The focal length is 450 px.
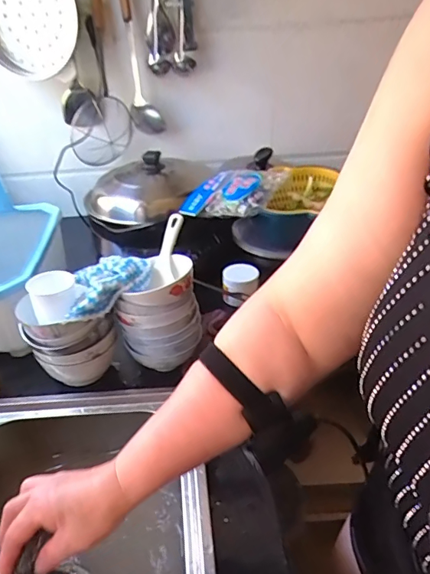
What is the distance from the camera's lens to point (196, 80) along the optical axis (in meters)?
1.153

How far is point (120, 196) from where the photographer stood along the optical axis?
106.5 cm

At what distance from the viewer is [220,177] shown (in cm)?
102.9

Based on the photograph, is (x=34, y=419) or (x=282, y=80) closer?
(x=34, y=419)

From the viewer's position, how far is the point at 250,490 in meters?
0.544

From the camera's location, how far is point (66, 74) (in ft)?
3.544

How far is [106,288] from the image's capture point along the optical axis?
63.0cm

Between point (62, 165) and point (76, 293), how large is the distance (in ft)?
2.433

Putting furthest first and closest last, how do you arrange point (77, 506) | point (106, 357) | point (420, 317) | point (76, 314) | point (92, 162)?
1. point (92, 162)
2. point (106, 357)
3. point (76, 314)
4. point (77, 506)
5. point (420, 317)

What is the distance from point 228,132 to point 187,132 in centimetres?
11.0

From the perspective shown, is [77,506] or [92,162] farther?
[92,162]

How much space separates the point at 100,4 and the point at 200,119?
326mm

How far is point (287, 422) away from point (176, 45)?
1.015 metres

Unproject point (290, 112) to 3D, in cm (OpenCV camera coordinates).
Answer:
(18.6, -43.6, 121.7)

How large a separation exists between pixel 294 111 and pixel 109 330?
2.650 ft

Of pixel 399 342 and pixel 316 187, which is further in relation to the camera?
pixel 316 187

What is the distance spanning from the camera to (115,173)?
1.135 m

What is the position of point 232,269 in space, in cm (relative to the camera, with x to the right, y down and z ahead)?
(3.3, -3.2, 92.4)

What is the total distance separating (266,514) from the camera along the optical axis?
0.522 m

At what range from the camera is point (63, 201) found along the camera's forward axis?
4.363 ft

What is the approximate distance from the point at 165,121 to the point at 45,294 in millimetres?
696

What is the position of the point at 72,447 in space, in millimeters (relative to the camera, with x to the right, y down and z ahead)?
(-238, 267, 710)

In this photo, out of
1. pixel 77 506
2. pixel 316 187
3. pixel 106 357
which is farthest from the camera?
pixel 316 187
